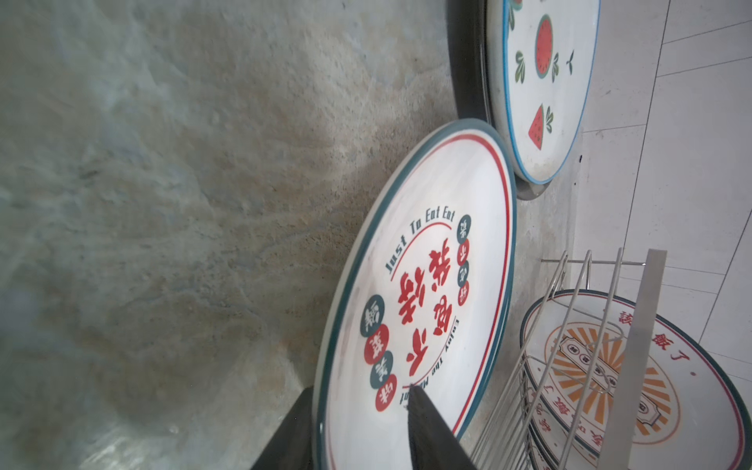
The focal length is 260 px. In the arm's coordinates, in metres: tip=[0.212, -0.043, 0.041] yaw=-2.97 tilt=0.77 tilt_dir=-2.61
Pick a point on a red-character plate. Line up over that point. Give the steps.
Red-character plate: pixel (413, 328)
Going straight down, the gripper lands at: (335, 380)
Error right in the image ≈ 0.061 m
Error up in the image ≈ -0.004 m
Image right, in the arm's axes = (cos(yaw), sin(yaw)) = (cos(-2.97), sin(-2.97)) = (-0.985, -0.171)
Image up, in the arm's axes = (-sin(yaw), cos(yaw)) = (0.171, -0.985)
Move = error right × image right + error up × image up = 0.061 × (-0.985, -0.171) + (-0.004) × (0.171, -0.985) = (-0.061, -0.006) m
Goal = tip + move = (0.212, -0.043) + (-0.061, -0.006) = (0.151, -0.049) m
Distance to move = √((-0.061)² + (-0.006)²) = 0.061 m
Lined up already (within 0.02 m)? 0.061 ≥ 0.02, so no
